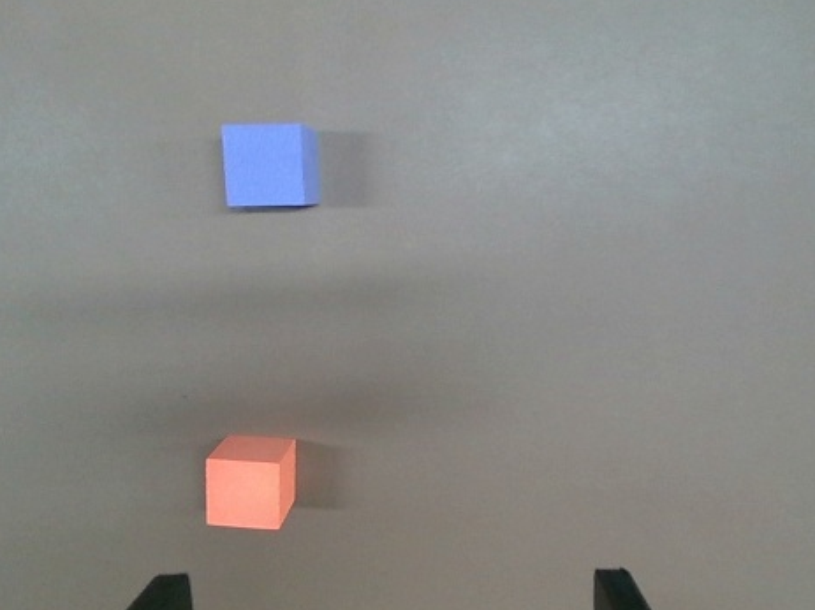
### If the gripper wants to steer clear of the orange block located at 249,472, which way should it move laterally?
right

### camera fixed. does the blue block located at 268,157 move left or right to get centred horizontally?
right

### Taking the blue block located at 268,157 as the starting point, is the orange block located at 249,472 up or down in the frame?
down

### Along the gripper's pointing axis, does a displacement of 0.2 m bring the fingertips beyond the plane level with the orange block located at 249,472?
No.

